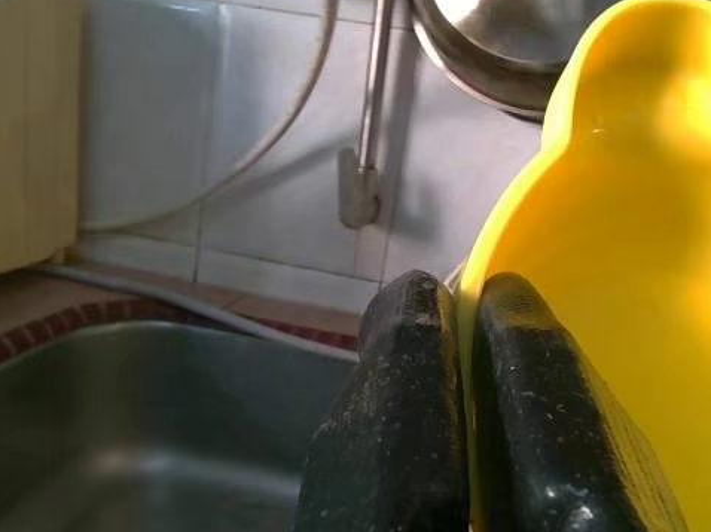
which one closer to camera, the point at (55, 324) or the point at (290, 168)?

the point at (55, 324)

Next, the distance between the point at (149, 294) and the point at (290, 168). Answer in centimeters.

17.1 centimetres

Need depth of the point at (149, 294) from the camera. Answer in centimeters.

54.4 centimetres

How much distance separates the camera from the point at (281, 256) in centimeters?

59.3 centimetres

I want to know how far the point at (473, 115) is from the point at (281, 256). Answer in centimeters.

22.7 centimetres

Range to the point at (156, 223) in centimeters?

60.8 centimetres

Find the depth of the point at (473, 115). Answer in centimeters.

53.1 centimetres

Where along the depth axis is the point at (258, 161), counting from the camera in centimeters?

57.7 centimetres

